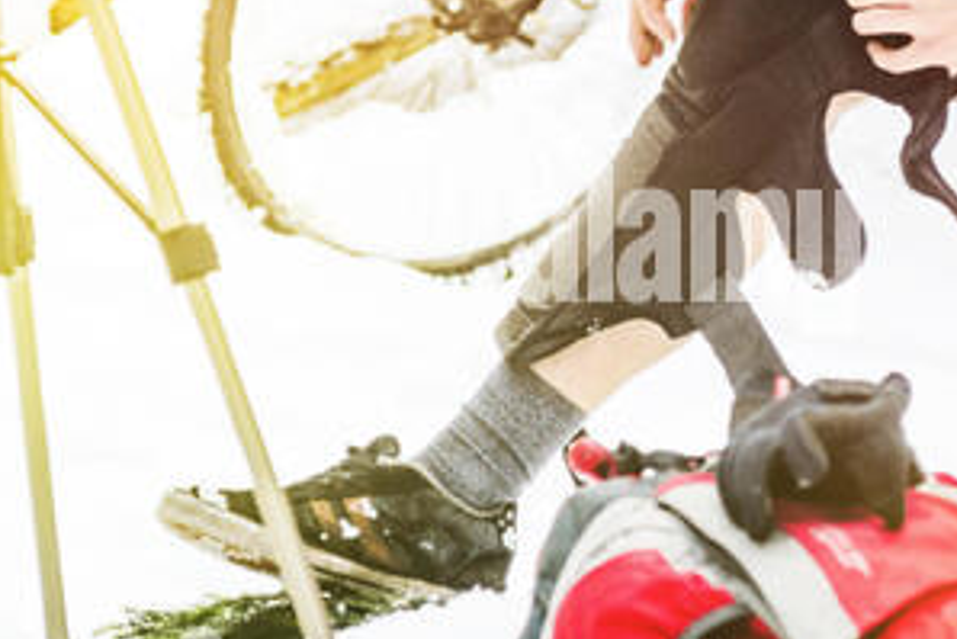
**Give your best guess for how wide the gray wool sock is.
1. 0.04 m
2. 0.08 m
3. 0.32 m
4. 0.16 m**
2

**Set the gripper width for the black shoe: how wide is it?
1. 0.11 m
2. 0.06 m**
1

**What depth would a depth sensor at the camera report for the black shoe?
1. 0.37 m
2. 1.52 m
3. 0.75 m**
2

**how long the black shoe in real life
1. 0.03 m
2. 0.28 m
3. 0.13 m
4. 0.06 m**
2

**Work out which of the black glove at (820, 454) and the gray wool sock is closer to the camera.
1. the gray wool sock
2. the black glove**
2

